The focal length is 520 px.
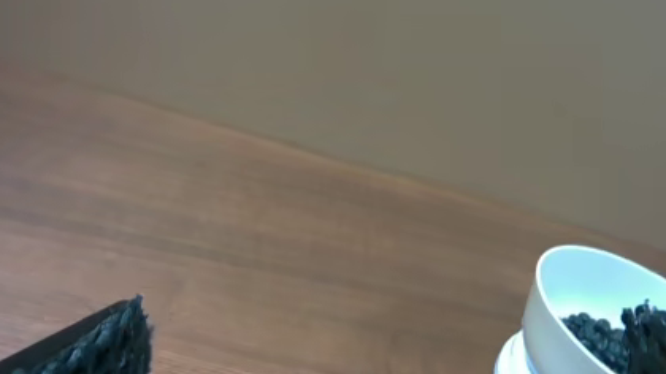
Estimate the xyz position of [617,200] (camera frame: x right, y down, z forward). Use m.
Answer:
(0.386, 0.020, 0.657)

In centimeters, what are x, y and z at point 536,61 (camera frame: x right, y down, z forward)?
(24.2, -14.9, 57.8)

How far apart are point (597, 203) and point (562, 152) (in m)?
0.097

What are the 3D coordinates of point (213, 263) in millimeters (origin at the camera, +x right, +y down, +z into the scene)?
(-93, 60, 431)

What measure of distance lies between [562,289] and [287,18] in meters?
0.404

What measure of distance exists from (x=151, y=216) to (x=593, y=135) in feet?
1.690

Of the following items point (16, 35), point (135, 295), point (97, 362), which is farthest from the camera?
point (16, 35)

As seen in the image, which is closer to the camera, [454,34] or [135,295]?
[135,295]

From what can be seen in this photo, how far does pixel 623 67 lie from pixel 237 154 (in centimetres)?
46.7

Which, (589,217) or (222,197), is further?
(589,217)

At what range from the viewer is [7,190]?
0.443 m

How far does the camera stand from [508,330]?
1.487ft

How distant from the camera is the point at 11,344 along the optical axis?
1.084 ft

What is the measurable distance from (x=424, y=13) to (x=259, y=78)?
0.208 metres

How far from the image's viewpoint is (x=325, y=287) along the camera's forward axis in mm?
442

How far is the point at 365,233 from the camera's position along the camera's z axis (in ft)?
1.723

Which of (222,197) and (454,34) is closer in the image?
(222,197)

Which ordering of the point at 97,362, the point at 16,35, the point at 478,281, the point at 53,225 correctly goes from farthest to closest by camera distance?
the point at 16,35
the point at 478,281
the point at 53,225
the point at 97,362

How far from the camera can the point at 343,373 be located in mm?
371

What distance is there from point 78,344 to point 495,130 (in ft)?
1.970

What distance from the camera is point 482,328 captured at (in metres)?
0.447

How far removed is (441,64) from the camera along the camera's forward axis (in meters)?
0.591

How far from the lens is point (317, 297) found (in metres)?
0.428
